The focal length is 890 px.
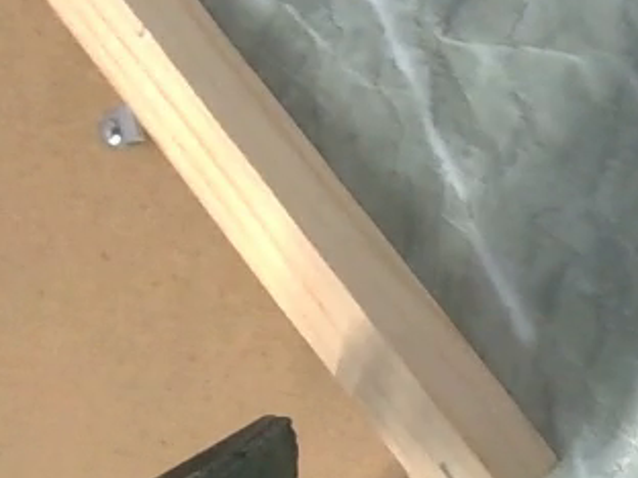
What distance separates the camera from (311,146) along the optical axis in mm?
179

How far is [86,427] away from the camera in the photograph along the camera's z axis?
0.726ft

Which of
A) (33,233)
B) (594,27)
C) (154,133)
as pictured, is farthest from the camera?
(33,233)

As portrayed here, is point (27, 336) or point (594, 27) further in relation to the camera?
point (27, 336)

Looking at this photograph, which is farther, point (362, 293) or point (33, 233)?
point (33, 233)

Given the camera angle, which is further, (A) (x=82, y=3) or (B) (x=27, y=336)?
(B) (x=27, y=336)

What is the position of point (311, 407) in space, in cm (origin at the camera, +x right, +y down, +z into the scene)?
(-0.1, 3.4, 18.1)

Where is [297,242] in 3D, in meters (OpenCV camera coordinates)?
(-0.003, 0.001, 0.162)

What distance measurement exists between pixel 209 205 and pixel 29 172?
62 millimetres

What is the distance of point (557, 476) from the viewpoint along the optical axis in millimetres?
159

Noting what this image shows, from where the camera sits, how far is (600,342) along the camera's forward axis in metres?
0.150

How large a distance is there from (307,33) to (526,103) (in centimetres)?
4.7

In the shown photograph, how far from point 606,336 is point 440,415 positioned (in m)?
0.032

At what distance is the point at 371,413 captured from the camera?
0.517 ft

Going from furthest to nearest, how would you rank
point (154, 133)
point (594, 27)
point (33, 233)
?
point (33, 233), point (154, 133), point (594, 27)

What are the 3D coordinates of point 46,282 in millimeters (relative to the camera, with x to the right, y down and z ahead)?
(-60, 11, 221)

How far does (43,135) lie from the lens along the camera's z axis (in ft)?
0.694

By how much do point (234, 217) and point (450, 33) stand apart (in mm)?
51

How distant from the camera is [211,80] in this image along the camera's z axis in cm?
17.7

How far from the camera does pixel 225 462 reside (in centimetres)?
12.2

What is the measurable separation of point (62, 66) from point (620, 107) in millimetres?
118

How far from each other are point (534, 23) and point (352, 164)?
0.046 m

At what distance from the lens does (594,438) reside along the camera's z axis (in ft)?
0.503
